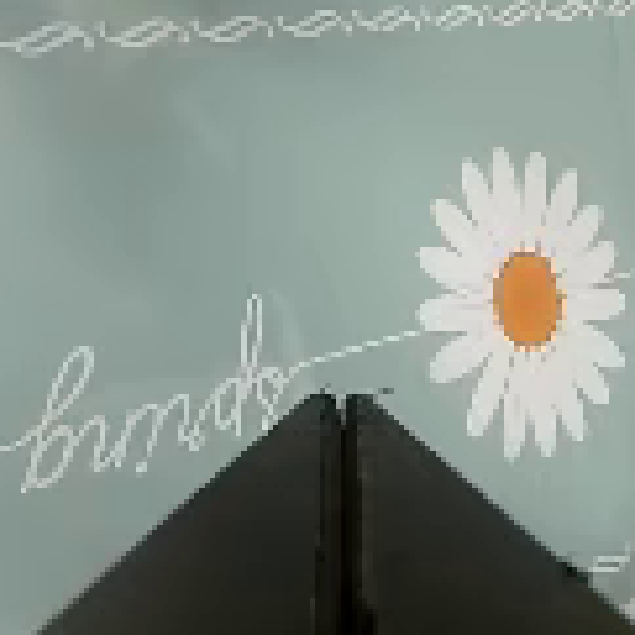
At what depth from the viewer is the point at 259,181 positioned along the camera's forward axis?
415 millimetres

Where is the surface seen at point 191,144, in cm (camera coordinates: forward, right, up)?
(40.0, -4.0, 5.5)

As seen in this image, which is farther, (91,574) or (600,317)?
(600,317)

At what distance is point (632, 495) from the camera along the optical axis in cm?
52.3

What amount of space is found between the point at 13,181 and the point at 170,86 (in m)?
0.06

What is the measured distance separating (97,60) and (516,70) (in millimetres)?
188

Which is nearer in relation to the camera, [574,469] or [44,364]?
[44,364]

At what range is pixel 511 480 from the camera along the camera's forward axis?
0.48 metres

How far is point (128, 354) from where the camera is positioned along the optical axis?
0.38m

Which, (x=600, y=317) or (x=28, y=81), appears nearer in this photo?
(x=28, y=81)

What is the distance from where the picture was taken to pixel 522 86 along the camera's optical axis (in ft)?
1.63

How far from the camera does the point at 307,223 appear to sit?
426 mm

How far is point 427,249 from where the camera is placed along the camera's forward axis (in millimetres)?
460

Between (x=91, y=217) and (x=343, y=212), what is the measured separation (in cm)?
9.7

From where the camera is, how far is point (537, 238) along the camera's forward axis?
498 millimetres

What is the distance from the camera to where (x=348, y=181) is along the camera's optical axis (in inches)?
17.28

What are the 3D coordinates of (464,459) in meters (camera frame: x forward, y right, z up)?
(0.465, 0.054, -0.052)

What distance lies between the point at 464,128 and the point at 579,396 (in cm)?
11.9

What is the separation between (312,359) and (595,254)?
0.512 feet

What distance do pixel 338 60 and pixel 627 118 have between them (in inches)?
6.31

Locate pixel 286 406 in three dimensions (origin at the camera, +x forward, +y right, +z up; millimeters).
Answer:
(414, -10, -29)
